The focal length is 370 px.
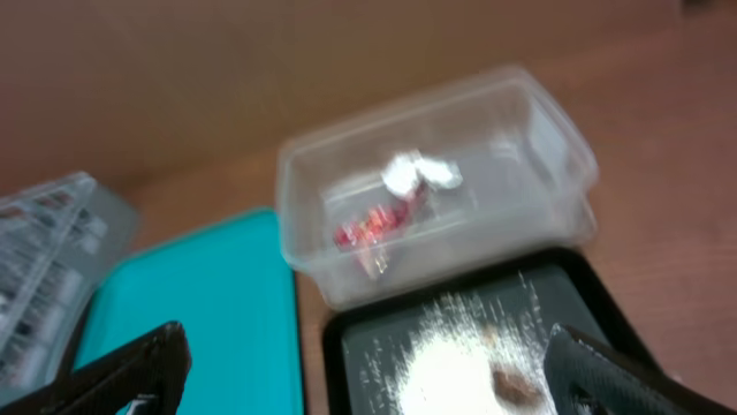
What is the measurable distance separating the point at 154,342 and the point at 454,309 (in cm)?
35.6

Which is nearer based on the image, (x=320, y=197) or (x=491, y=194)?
(x=491, y=194)

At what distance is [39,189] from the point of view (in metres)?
0.64

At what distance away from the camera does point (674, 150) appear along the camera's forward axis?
444 millimetres

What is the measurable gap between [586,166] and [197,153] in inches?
24.83

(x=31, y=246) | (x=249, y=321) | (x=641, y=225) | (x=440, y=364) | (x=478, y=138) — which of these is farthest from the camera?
(x=31, y=246)

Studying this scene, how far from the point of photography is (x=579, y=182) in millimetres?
342

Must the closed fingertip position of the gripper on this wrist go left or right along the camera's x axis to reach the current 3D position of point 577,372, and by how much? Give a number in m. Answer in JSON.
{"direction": "right", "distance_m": 0.046}

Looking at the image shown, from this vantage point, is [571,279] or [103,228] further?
[103,228]

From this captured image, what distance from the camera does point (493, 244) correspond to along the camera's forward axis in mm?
403

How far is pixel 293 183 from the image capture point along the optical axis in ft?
1.51

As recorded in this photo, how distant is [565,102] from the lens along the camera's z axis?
0.55m

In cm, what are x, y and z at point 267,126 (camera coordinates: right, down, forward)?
(-17.5, -14.3, 66.9)

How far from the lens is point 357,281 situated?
42.2 centimetres

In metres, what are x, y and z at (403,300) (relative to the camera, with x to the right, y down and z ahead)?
(0.041, 0.100, 0.397)

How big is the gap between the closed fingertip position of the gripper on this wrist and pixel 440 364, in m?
0.31

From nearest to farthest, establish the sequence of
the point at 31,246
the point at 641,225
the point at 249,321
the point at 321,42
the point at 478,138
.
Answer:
the point at 641,225 → the point at 249,321 → the point at 478,138 → the point at 321,42 → the point at 31,246

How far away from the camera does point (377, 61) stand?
0.60 metres

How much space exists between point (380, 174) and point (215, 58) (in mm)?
309

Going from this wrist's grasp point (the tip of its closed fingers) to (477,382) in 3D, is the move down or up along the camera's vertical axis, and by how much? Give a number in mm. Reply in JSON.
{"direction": "down", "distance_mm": 130}

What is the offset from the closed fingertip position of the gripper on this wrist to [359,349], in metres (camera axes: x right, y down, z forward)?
(-0.006, 0.120, 0.308)

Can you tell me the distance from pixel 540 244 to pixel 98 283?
0.61m

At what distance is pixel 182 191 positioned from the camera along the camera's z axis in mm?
682

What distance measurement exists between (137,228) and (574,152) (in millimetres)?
674

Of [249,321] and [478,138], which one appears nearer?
[249,321]

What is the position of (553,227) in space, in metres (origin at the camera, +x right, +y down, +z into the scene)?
(0.205, 0.024, 0.407)

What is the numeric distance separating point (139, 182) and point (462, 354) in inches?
26.96
